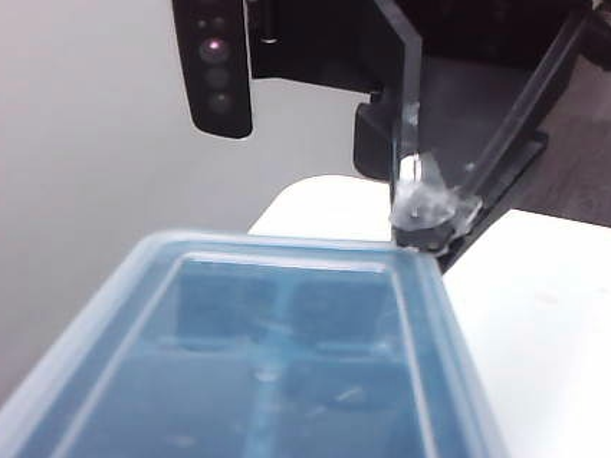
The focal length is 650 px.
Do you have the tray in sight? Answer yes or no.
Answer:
Yes
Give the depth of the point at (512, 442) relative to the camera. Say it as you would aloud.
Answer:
Thirty-five centimetres
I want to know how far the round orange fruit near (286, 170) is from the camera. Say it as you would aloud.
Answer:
Not found
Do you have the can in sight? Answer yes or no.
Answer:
No
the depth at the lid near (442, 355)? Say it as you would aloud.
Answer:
Thirteen centimetres
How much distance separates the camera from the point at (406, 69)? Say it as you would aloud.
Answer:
Seventeen centimetres
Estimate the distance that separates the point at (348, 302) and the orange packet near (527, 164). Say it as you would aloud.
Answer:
Orange packet not found
